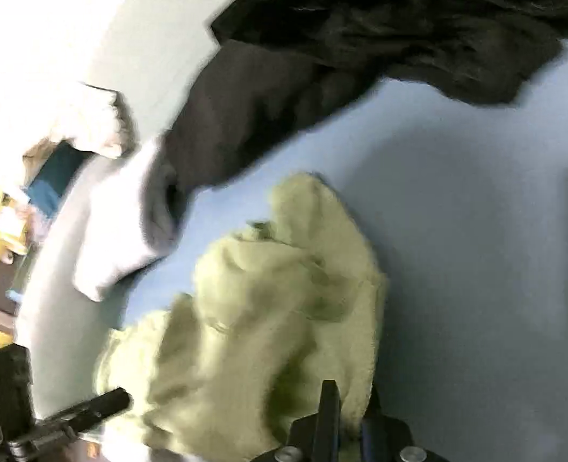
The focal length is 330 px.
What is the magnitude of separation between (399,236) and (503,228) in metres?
0.062

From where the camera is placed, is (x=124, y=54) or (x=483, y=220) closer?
(x=483, y=220)

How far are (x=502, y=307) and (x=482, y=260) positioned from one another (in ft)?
0.090

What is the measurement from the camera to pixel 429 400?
13.1cm

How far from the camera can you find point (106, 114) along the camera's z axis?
0.620 metres

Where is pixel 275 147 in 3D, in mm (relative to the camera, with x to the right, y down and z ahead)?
(-11, -89, 349)

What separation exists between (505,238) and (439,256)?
1.50 inches

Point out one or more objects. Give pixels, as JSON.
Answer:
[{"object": "black garment", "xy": [368, 35]}, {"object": "green garment", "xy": [265, 325]}]

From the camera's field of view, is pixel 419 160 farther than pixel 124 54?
No

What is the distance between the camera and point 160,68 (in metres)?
0.559

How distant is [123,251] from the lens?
1.494 ft

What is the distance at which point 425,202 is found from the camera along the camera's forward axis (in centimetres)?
18.7

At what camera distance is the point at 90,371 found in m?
0.496

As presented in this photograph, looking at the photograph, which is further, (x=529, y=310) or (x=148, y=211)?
(x=148, y=211)

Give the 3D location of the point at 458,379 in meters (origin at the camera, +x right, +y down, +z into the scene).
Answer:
(0.080, 0.067, 0.127)

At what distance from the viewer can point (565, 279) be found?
111mm

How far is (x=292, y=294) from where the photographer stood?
0.558 ft

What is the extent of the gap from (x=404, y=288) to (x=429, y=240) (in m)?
0.031
